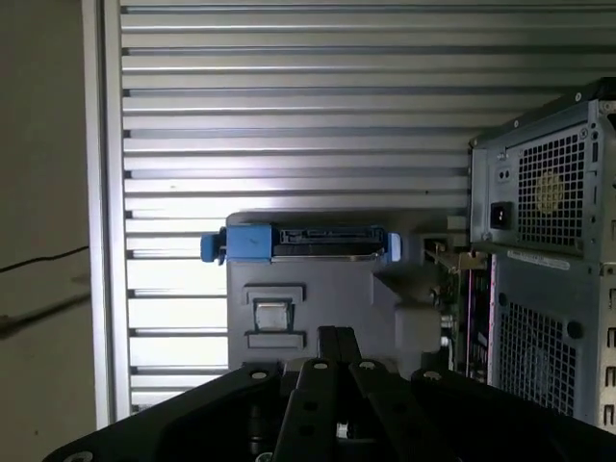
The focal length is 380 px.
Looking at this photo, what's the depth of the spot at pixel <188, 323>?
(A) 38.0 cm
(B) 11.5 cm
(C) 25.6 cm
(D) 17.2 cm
A
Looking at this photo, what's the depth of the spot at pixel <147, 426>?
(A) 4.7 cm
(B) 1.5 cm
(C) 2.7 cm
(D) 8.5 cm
D
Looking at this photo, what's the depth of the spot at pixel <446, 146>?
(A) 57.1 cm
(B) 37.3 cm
B
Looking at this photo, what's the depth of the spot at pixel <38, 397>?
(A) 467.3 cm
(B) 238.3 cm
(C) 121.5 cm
C
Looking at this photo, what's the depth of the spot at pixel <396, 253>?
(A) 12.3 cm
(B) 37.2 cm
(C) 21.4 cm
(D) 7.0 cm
C
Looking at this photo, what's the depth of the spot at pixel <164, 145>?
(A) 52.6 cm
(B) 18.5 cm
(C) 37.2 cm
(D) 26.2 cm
C
